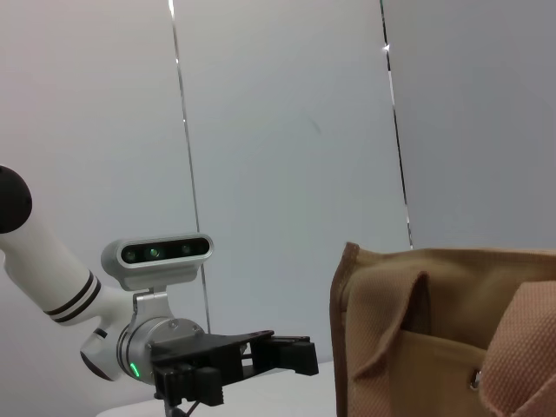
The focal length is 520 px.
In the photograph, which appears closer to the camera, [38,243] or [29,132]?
[38,243]

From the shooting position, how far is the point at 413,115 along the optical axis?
968mm

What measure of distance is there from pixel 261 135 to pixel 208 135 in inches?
3.66

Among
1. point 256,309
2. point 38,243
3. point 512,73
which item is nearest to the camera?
point 38,243

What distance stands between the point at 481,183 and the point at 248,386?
502mm

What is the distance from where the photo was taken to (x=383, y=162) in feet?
3.31

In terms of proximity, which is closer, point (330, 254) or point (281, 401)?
point (281, 401)

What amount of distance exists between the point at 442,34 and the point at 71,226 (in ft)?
2.21

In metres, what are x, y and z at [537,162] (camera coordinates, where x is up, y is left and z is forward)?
(0.065, -0.347, 0.727)

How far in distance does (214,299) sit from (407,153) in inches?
17.70

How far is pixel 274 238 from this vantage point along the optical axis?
3.071 ft

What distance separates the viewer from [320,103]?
0.97m

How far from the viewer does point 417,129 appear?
962 mm

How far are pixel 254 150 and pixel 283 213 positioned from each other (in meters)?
0.12

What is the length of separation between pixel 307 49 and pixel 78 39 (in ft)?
1.28

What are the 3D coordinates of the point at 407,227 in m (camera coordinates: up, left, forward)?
(-0.034, -0.238, 1.019)

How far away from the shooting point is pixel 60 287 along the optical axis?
0.54 m

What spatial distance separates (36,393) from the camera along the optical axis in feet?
2.63

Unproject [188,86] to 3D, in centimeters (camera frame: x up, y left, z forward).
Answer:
(21.0, 16.1, 89.7)

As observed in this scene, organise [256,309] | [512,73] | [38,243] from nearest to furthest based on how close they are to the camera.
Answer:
[38,243] < [512,73] < [256,309]

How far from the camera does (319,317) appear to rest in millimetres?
958

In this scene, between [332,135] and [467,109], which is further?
[332,135]

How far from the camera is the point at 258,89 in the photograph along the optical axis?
93.5 centimetres
